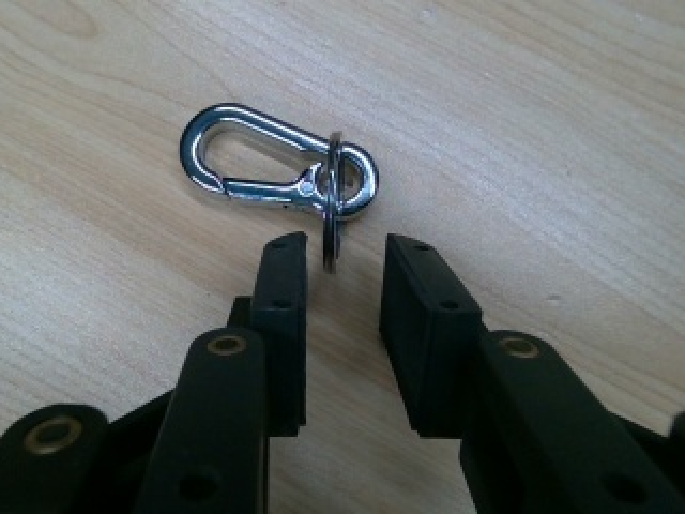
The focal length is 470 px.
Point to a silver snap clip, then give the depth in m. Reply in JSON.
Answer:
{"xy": [262, 191], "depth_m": 0.110}

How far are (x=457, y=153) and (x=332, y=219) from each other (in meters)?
0.036

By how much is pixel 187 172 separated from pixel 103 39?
43 millimetres

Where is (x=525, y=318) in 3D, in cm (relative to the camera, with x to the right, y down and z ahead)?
(4.4, 1.5, 11.5)

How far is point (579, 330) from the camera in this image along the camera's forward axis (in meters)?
0.116

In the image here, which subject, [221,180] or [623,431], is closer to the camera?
[623,431]

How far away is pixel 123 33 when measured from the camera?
4.55 inches

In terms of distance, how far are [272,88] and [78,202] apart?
0.184ft

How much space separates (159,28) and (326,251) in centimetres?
7.2

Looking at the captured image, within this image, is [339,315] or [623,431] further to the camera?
[339,315]

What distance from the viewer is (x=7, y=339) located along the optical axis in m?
0.105

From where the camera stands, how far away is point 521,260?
11.7 cm

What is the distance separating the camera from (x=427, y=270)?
8.3cm

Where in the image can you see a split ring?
[332, 202]

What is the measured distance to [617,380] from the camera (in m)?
0.115

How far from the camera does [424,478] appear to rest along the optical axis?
0.110 meters

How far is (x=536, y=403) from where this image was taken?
0.198 ft

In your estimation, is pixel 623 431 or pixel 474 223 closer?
pixel 623 431

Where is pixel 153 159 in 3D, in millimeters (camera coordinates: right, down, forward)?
(-47, -24, 113)
